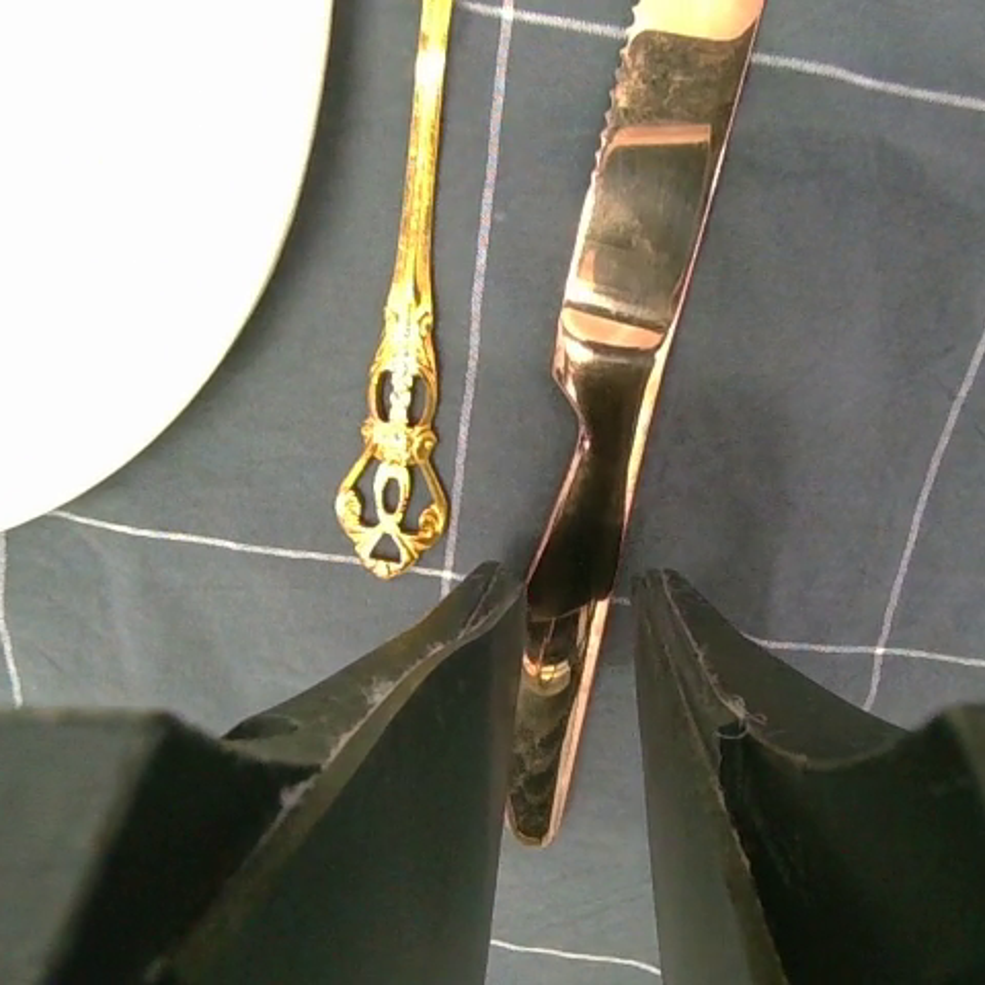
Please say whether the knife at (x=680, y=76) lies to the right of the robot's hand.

Yes.

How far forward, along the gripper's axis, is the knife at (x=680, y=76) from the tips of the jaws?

0.047 meters.

